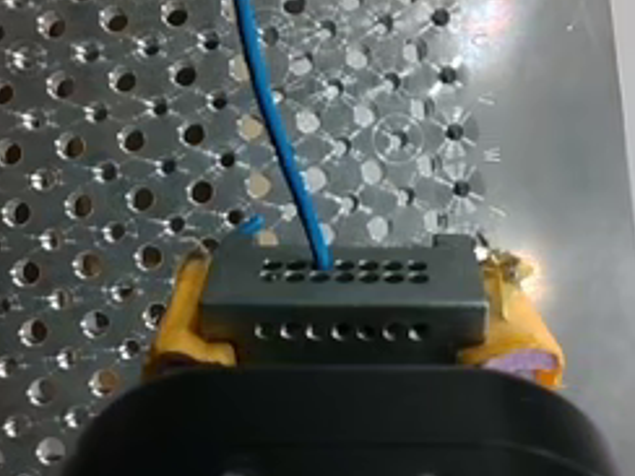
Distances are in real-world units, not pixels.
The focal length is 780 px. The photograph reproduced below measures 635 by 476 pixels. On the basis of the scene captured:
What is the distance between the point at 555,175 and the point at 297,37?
10.9 centimetres

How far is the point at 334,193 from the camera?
28.0 cm

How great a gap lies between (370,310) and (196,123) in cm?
17.1

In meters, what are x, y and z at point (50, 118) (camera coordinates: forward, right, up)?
(0.267, -0.089, 0.040)

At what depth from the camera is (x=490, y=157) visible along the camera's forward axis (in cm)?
29.1

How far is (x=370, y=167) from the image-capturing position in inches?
11.15

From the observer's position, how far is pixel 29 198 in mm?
267

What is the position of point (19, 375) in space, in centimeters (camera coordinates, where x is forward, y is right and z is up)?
(26.7, -10.0, -4.6)

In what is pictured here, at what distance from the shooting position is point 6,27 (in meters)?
0.264

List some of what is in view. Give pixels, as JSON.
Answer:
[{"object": "blue cable", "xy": [266, 100]}, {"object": "connector", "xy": [339, 277]}]

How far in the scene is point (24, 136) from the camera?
266 mm

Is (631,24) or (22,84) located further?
(631,24)

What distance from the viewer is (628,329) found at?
0.965 ft

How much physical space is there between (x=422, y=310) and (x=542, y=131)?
0.647 feet

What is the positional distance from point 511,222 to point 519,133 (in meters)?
0.033

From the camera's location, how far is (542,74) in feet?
0.965
